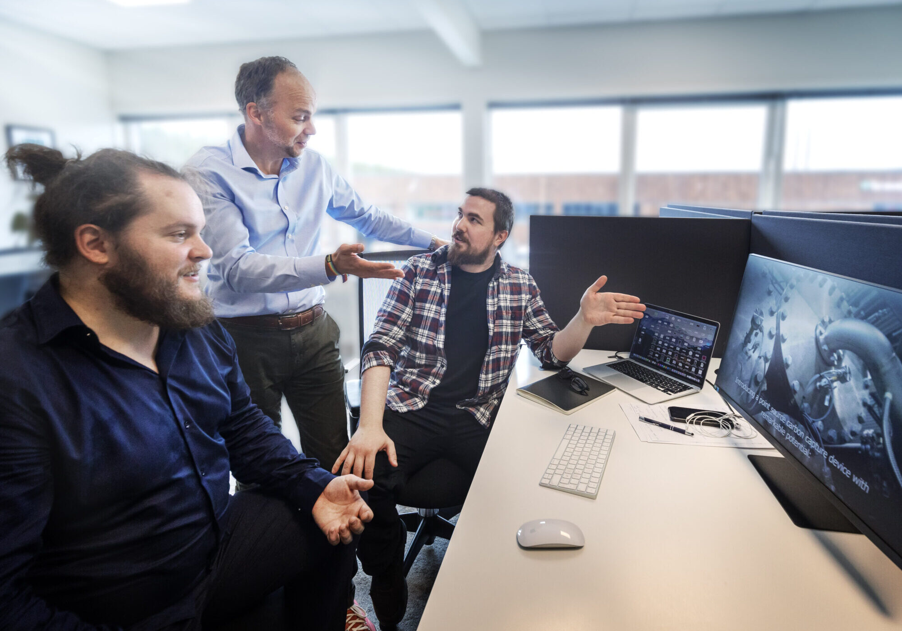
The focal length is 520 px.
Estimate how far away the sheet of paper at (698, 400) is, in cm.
130.3
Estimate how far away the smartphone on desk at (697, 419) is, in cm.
134.3
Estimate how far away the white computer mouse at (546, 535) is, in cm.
86.6
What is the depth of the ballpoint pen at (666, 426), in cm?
129.6
